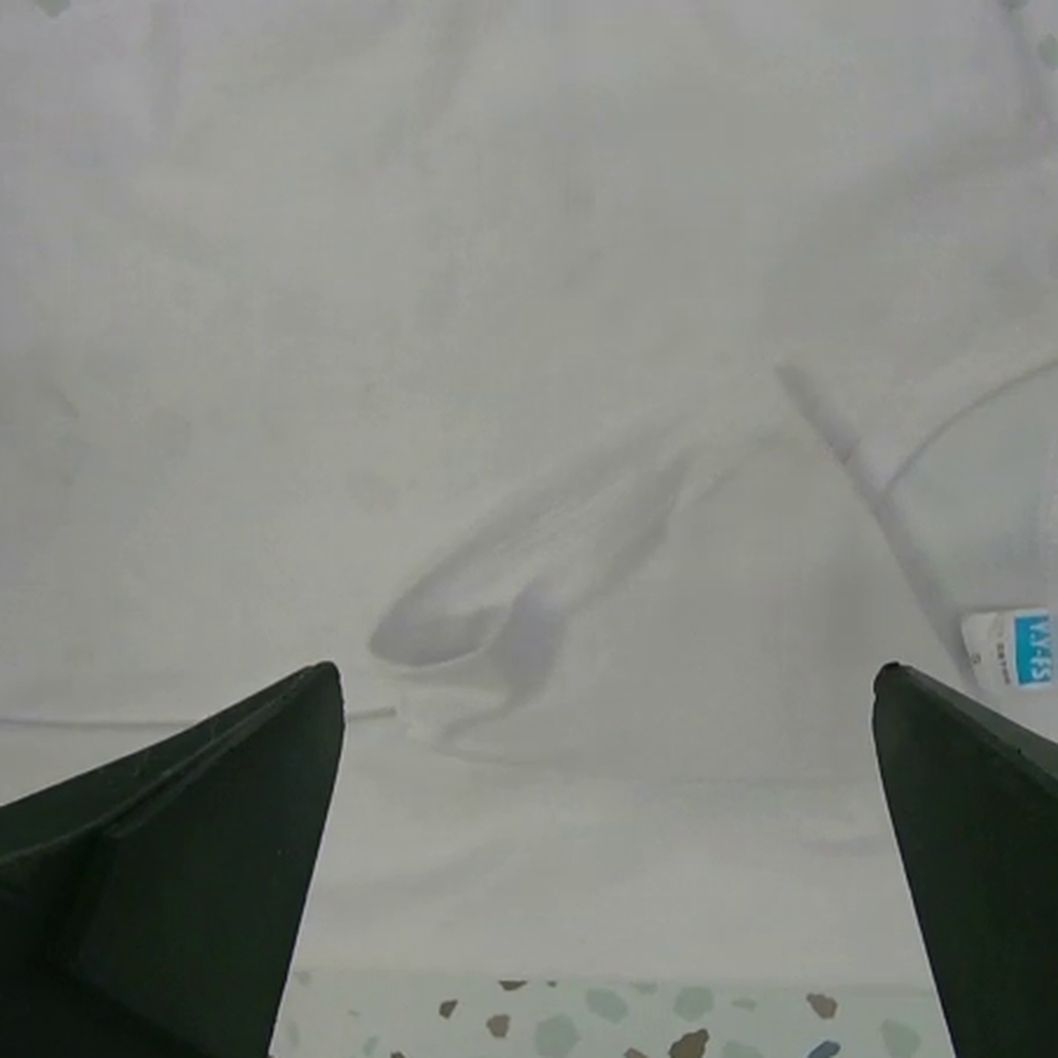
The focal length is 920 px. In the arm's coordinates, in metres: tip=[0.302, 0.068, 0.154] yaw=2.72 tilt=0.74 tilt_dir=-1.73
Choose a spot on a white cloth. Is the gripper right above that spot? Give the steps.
White cloth: at (713, 302)
Spot straight below the gripper: (714, 556)
Error right in the picture ≈ -0.001 m
Error up in the picture ≈ 0.076 m
Picture right, in the arm's axes = (cos(yaw), sin(yaw)) = (cos(2.72), sin(2.72)) = (-0.912, 0.409)
Picture up, in the arm's axes = (-sin(yaw), cos(yaw)) = (-0.409, -0.912)
Move = error right × picture right + error up × picture up = -0.001 × (-0.912, 0.409) + 0.076 × (-0.409, -0.912) = (-0.030, -0.070) m
Target = tip + move = (0.302, 0.068) + (-0.030, -0.070) = (0.272, -0.002) m
Distance to move = √((-0.030)² + (-0.070)²) = 0.076 m
Lined up (within 0.02 m)? 0.076 ≥ 0.02, so no
